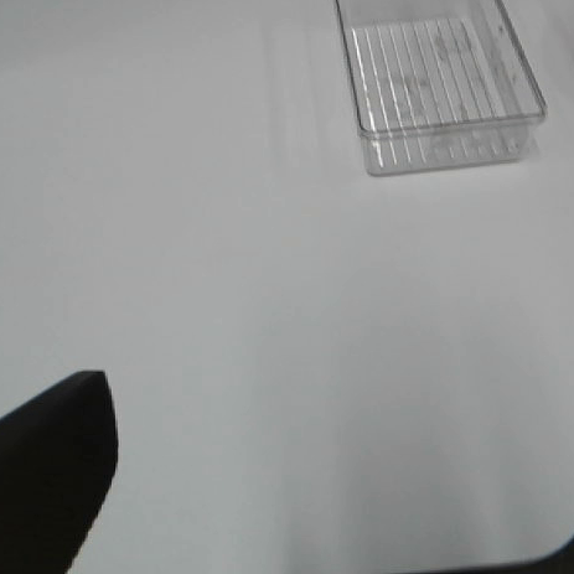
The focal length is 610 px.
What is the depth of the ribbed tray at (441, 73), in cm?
48.7
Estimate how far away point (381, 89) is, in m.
0.508
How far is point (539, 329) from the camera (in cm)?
38.6
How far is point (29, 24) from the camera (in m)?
0.557
